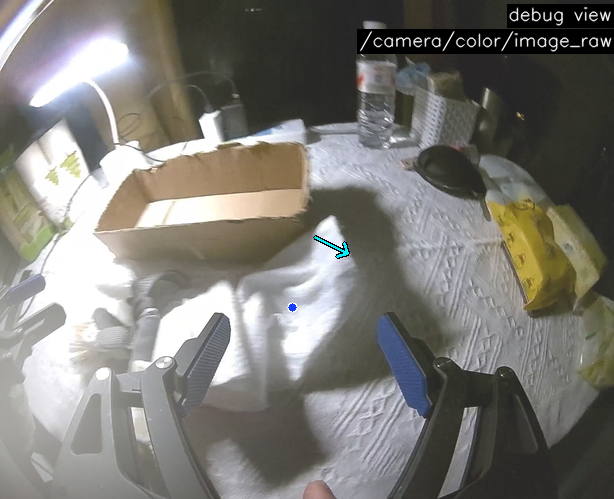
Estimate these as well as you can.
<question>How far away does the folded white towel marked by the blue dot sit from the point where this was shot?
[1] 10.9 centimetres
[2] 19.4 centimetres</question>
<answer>[2] 19.4 centimetres</answer>
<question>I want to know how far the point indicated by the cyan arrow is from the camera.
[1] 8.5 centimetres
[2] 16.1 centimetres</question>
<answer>[2] 16.1 centimetres</answer>
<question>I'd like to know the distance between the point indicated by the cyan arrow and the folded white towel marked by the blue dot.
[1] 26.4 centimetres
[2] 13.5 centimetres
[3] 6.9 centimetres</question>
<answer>[3] 6.9 centimetres</answer>
